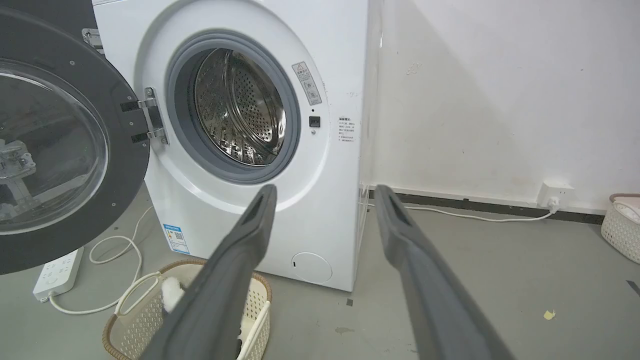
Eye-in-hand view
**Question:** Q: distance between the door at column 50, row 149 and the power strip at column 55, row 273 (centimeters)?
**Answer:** Close to 58.9 cm.

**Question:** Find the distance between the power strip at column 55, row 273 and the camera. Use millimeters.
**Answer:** Approximately 734 mm.

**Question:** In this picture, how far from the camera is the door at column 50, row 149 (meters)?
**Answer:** I'd say 0.421 m.

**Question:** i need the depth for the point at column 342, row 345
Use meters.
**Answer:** That's 0.566 m.

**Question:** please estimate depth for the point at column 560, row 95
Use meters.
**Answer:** It's 0.777 m away.

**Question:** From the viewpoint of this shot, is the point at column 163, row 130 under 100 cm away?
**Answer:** Yes

